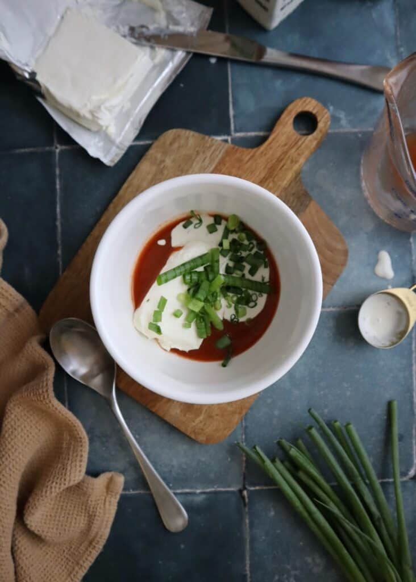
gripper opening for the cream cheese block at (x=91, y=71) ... 6.3 cm.
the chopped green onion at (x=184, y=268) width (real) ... 0.6 cm.
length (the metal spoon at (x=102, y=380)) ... 14.7 cm.
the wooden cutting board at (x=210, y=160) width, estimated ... 13.9 cm.
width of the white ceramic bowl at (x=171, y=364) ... 12.8 cm.
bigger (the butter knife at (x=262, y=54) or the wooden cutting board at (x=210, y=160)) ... The wooden cutting board.
